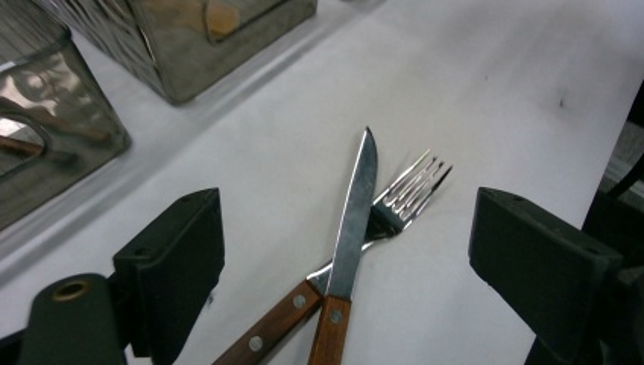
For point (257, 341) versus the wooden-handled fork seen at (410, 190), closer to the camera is point (257, 341).
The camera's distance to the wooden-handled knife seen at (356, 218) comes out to 18.8 centimeters.
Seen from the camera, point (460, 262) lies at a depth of 18.7 centimeters.
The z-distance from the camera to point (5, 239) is 16.6 centimeters.
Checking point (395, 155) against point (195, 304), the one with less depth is point (195, 304).
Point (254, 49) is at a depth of 24.0 centimeters.
